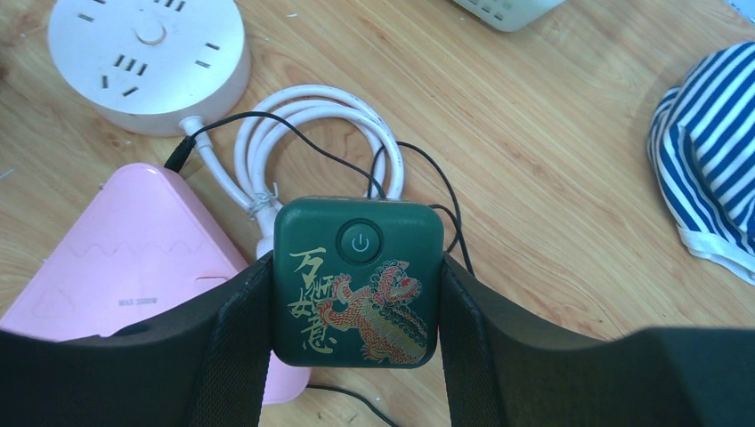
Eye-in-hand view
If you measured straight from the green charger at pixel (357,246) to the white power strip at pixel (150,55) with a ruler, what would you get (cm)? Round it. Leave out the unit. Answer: 17
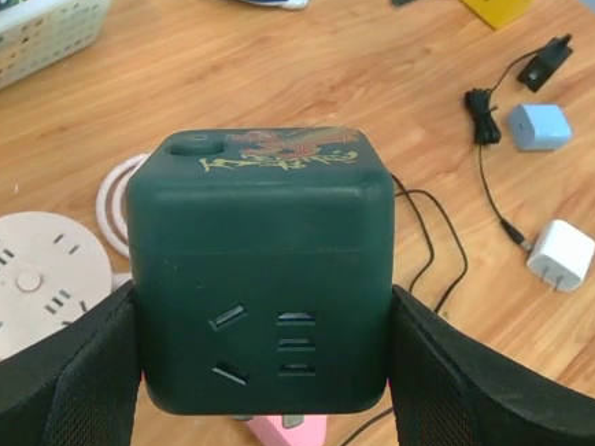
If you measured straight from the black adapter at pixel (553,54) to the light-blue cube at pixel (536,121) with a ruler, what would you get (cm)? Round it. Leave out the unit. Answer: 9
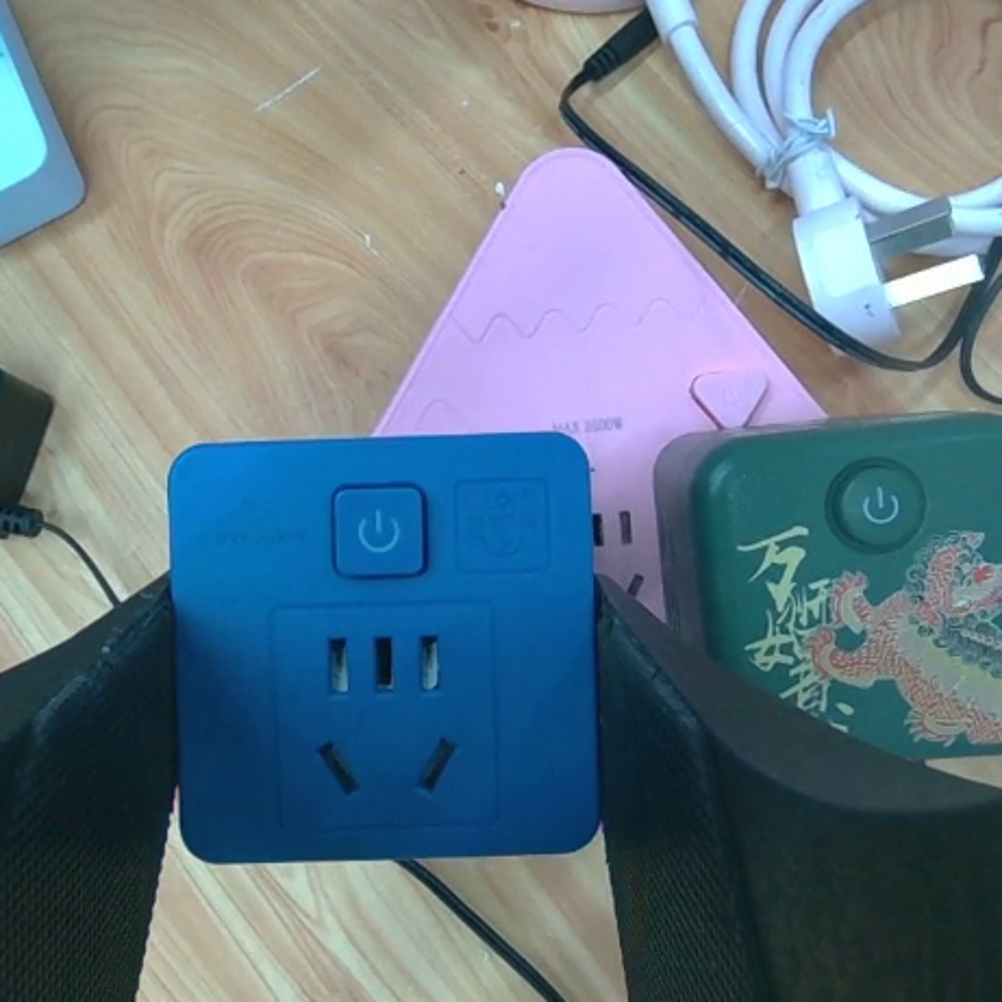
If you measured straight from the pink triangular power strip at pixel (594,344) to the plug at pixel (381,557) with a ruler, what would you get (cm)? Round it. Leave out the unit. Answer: 10
